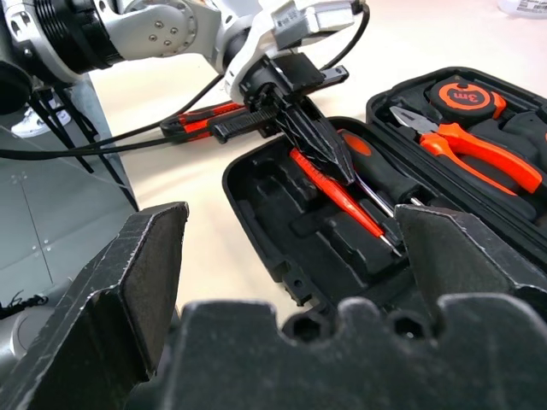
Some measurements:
> Can you tell how far the black-and-orange utility knife seen at <202, 119> is from the camera? Reply in plain English.
It's 33.5 cm away.
> depth check: the spot at pixel <408, 93> vs the spot at pixel <120, 100>, which is farther
Reply in plain English.
I think the spot at pixel <120, 100>.
> Report the depth value at the spot at pixel <450, 282>. Reply in plain English.
It's about 7.4 cm away.
> Compute the depth of the spot at pixel <67, 77> in camera coordinates. Reply in plain English.
Looks like 25.0 cm.
> Tell me the distance between the camera and the spot at pixel <500, 137>. Reply in plain English.
27.3 cm.
> How much extra depth does the spot at pixel <94, 64> have over the spot at pixel <523, 243>? Reply in plain English.
That's about 4.0 cm.
